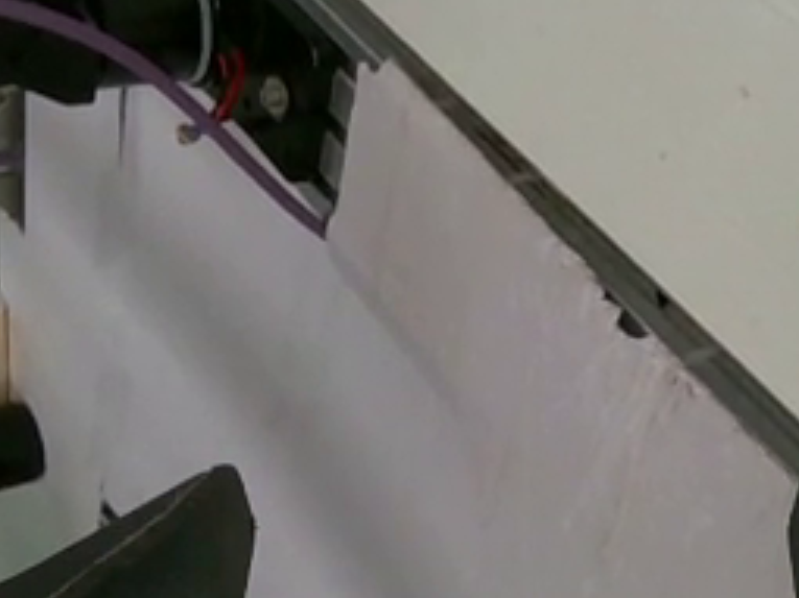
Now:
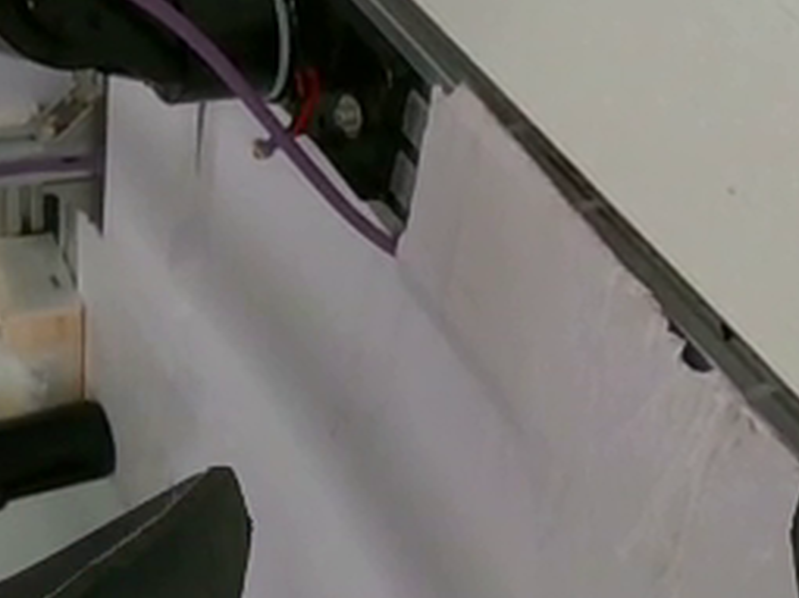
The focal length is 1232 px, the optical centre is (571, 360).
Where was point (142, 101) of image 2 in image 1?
[62, 104]
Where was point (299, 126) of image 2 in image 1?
[224, 111]
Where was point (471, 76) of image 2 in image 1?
[398, 52]
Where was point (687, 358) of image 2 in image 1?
[624, 326]
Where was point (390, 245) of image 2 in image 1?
[320, 228]
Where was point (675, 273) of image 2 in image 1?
[609, 242]
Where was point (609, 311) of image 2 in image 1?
[544, 282]
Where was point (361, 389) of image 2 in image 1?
[296, 376]
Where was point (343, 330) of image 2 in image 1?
[275, 316]
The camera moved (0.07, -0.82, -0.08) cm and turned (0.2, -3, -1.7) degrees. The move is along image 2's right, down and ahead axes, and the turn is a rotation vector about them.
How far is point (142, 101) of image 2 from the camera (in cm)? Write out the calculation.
Same point in image 1: (62, 104)
Lens distortion: small
With the camera's turn undone = (62, 104) rotated by (-0.2, 3, 1.7) degrees = (144, 100)
Disparity in x = 144 - 142 = 2 px, too small to triangulate
Depth by eye ≈ 78.9 cm
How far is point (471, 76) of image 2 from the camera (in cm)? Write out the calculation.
Same point in image 1: (398, 52)
Lens distortion: small
With the camera's turn undone = (398, 52) rotated by (-0.2, 3, 1.7) degrees = (473, 54)
Disparity in y = 54 - 76 = -22 px
Pixels from centre = 54 - 360 = -306 px
Depth = (focal length · move down - pixels from centre · move ahead) / disparity = (1232 · (-0.82) - (-306) · (-0.08)) / (-22) = (-1010.24 - 24.48) / (-22) = -1034.72 / (-22) = 47.0 cm
